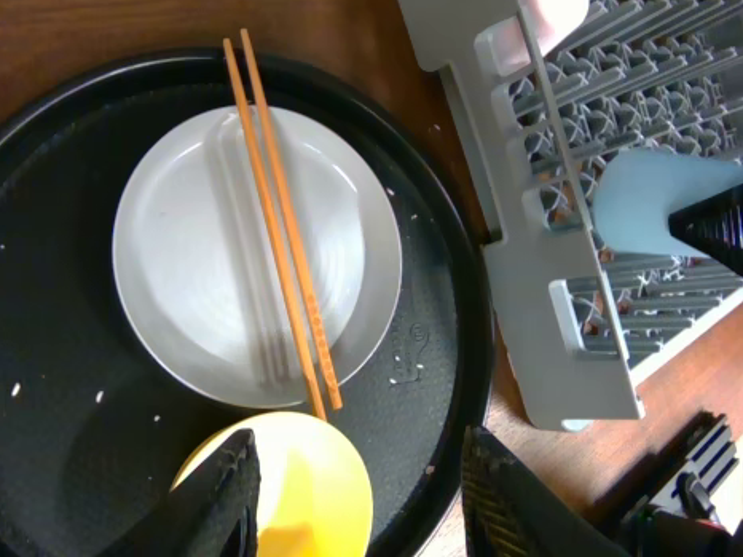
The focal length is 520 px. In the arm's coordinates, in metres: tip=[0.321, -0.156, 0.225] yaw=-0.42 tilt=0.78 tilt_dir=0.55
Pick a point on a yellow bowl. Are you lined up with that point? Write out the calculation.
Yellow bowl: pixel (316, 501)
Where the gripper would land if it went straight down: (160, 383)
Gap right in the picture ≈ 0.098 m
Gap up in the picture ≈ -0.075 m
Picture right, in the arm's axes = (cos(yaw), sin(yaw)) = (cos(-0.42), sin(-0.42)) = (0.913, -0.408)
Picture up, in the arm's axes = (-sin(yaw), cos(yaw)) = (0.408, 0.913)
Move = gap right × picture right + gap up × picture up = 0.098 × (0.913, -0.408) + (-0.075) × (0.408, 0.913) = (0.059, -0.108) m
Goal = tip + move = (0.321, -0.156) + (0.059, -0.108) = (0.380, -0.264) m
Distance to move = √(0.059² + (-0.108)²) = 0.123 m
Lined up (within 0.02 m)? 0.123 ≥ 0.02, so no
